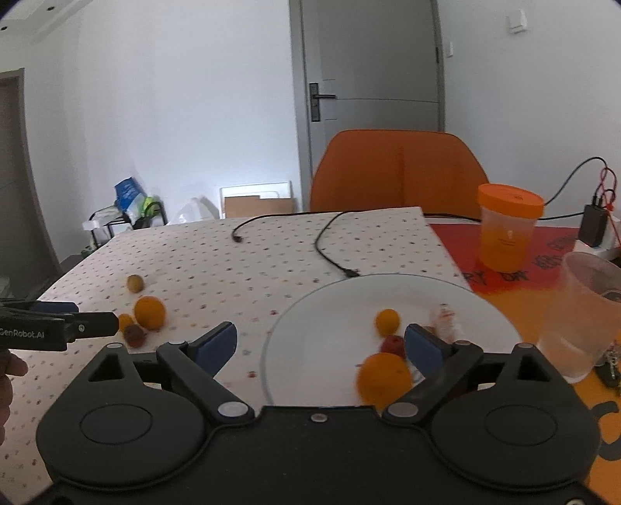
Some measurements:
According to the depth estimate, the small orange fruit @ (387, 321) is 0.24m from the camera.
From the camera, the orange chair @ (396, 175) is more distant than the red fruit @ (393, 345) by 0.49m.
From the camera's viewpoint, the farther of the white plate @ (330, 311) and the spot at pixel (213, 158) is the spot at pixel (213, 158).
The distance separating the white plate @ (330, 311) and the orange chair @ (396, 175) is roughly 0.55m.
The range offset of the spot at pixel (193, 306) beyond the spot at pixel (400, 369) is 0.14m.
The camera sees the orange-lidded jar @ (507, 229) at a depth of 0.31m.
